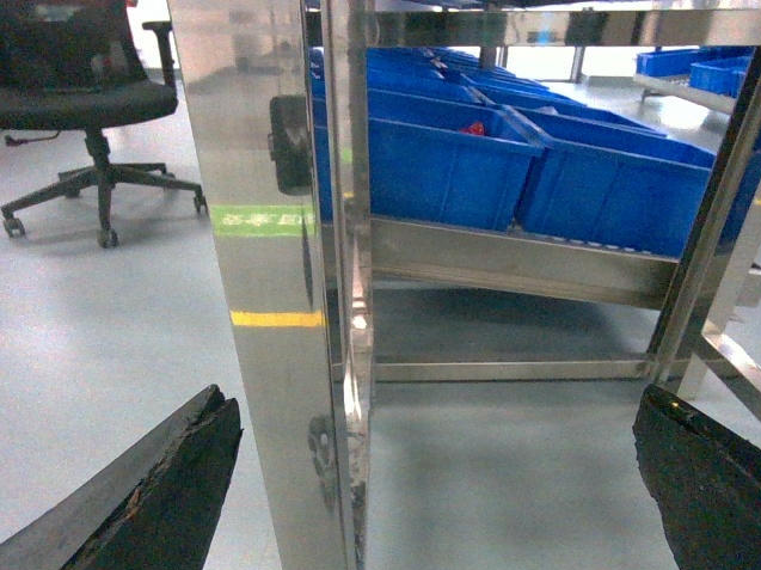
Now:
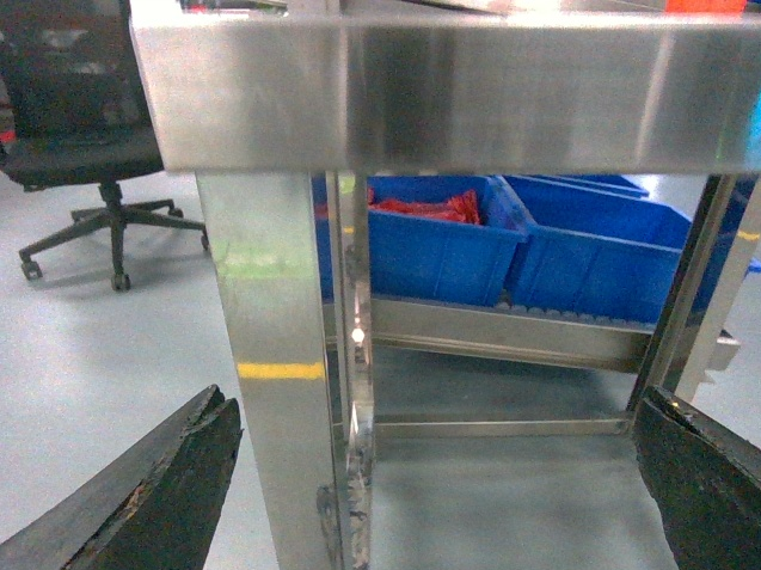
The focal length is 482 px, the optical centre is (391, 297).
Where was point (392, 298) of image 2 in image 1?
[395, 219]
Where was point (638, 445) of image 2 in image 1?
on the gripper
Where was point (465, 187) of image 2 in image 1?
[472, 120]
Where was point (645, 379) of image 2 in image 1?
[668, 317]
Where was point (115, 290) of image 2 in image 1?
[102, 248]
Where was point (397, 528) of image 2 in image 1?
[399, 470]
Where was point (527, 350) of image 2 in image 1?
[541, 282]
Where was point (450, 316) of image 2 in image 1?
[458, 240]
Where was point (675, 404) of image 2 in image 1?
on the gripper
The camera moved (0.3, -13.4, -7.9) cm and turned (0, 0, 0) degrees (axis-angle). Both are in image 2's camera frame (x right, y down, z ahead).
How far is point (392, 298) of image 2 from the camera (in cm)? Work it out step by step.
In image 1: (395, 219)
Lens distortion: small
Without the rotation = (395, 219) rotated by (0, 0, 0) degrees = (395, 219)
Shift in y = 219 − 298 = -79 px
Pixels from centre = 219 − 297 = -78 px
Depth = (focal length × move down − pixels from centre × move ahead) ÷ shift = (482 × (-13.4) − (-78) × (-7.9)) ÷ (-79) = (-6458.8 − 616.2) ÷ (-79) = -7075 ÷ (-79) = 89.6 cm
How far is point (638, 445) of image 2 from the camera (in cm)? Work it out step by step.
In image 1: it moves with the camera, so can't triangulate
Depth by eye ≈ 9.9 cm
